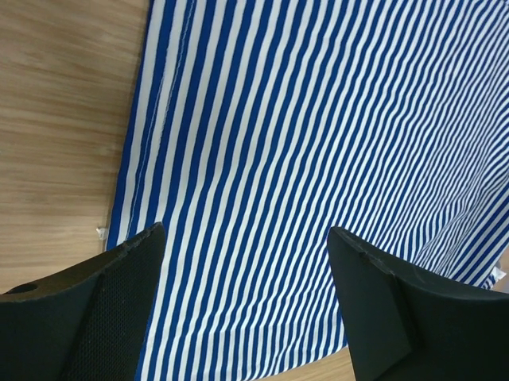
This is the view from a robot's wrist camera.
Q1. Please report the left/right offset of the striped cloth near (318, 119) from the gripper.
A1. right by 4.6 cm

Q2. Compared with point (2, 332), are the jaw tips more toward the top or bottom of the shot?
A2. top

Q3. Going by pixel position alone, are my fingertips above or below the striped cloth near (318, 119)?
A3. below

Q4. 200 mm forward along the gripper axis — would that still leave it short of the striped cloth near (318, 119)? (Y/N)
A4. N

